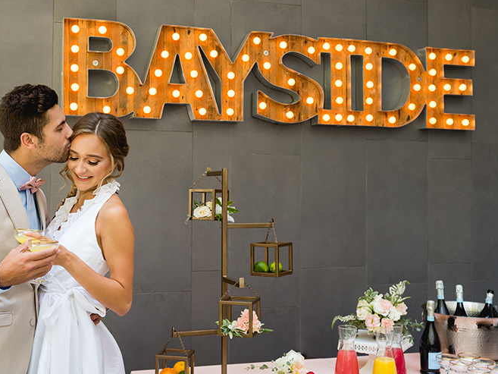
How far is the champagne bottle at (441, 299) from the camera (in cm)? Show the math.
Endpoints: (442, 280), (442, 314)
Physical size ≈ 14.2 cm
Size in pixels = 314 − 280 = 34 px
Focal length ≈ 550 px
Depth = focal length × physical size ÷ size in pixels = 550 × 14.2 ÷ 34 = 229.7 cm
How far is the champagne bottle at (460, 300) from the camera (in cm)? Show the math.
Endpoints: (461, 284), (459, 316)
Physical size ≈ 13.4 cm
Size in pixels = √((461 − 459)² + (316 − 284)²) = 32 px
Depth = focal length × physical size ÷ size in pixels = 550 × 13.4 ÷ 32 = 230.3 cm
